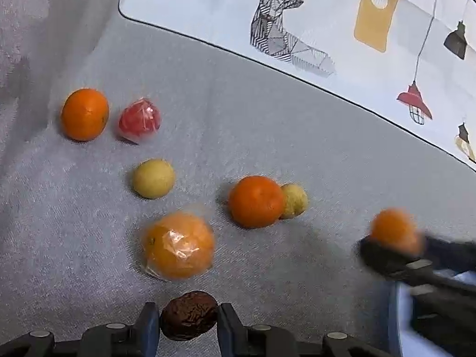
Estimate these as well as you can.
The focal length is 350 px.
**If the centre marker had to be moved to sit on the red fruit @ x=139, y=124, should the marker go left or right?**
Left.

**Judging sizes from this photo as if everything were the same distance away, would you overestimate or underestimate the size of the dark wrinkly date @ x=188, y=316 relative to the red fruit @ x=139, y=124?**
Overestimate.

